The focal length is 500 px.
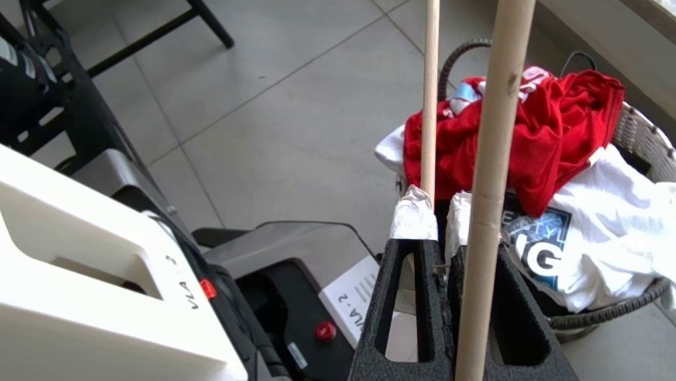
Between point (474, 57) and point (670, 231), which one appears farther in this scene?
point (474, 57)

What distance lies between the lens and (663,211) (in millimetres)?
536

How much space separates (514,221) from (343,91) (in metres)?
0.704

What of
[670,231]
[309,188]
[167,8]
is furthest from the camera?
[167,8]

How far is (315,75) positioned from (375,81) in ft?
0.513

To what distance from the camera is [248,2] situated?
1443mm

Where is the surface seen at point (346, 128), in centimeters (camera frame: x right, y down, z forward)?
(2.4, -14.0, 116.8)

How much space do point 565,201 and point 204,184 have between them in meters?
0.853

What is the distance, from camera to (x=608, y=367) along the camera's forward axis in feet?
2.591

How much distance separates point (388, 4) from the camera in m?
1.291

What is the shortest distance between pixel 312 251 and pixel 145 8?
1.088m

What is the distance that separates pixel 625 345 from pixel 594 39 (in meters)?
0.583

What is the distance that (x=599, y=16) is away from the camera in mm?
907

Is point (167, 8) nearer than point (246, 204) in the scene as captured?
No

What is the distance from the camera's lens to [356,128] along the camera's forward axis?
116.0 centimetres

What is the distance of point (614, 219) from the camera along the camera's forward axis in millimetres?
556

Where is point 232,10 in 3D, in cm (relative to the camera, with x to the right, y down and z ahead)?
(-27.7, -48.4, 144.7)

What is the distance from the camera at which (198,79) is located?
1.368 meters

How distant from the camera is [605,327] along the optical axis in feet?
2.695

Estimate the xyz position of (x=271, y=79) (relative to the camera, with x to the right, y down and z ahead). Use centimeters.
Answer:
(-15.8, -27.1, 129.6)

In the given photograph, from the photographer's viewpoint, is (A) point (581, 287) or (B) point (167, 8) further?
(B) point (167, 8)

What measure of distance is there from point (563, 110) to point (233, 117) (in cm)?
84.5

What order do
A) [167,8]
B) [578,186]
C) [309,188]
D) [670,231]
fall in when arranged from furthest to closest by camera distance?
[167,8] > [309,188] > [578,186] > [670,231]
